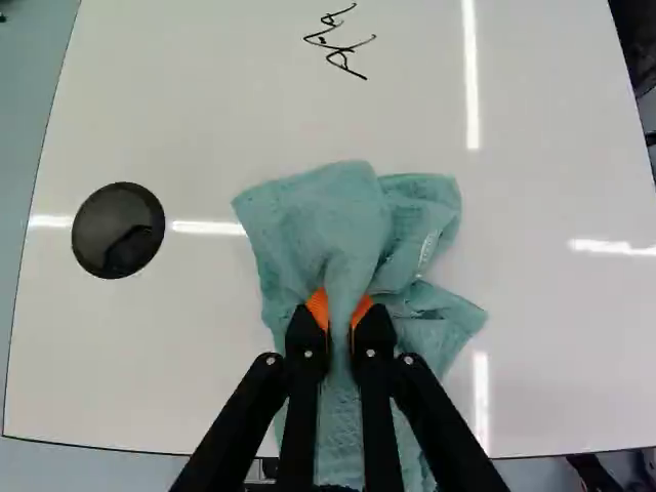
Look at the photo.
| the point at [614, 242] depth (centimeters) | 21.4 |
| camera range to the disc near [117, 232] (centimeters) | 22.1 |
| distance from the disc near [117, 232] to the point at [112, 140] (centimeters) | 9.4 |
| depth of the point at [316, 157] (centimeters) | 22.9 |
